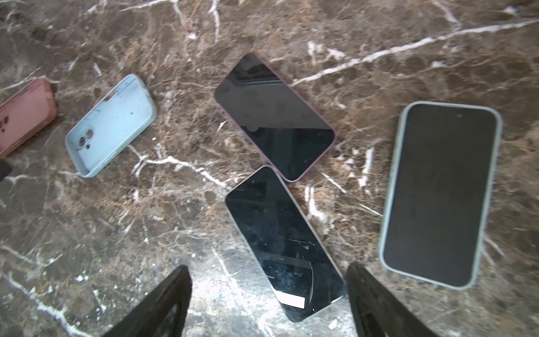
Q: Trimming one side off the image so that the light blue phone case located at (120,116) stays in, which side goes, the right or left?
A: Right
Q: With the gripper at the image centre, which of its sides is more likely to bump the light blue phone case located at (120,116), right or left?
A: Left
